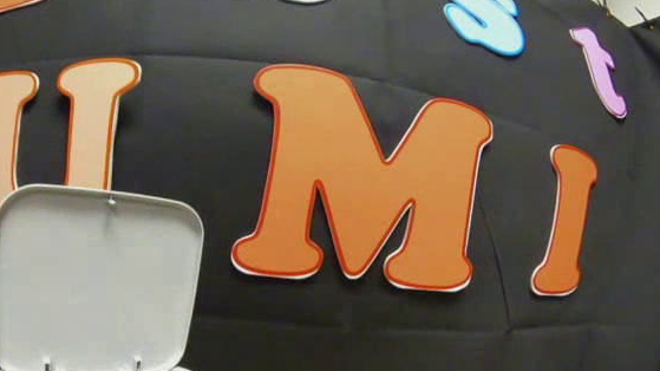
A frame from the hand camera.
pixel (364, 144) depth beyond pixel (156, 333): 20.0 cm
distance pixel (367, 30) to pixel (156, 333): 57.2 cm
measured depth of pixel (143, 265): 31.9 cm
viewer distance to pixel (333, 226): 50.3 cm
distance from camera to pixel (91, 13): 47.4 cm
